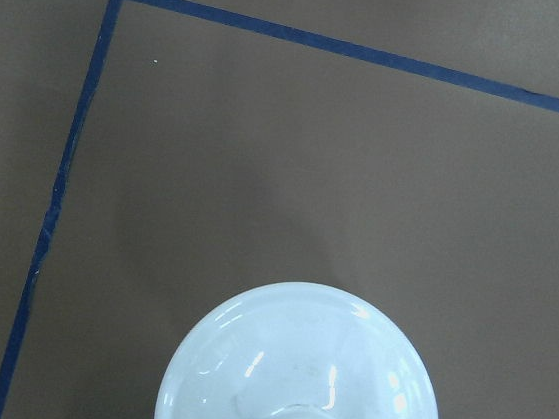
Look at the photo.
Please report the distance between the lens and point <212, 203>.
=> 32.3 cm
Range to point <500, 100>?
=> 32.7 cm
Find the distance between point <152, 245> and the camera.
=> 32.2 cm
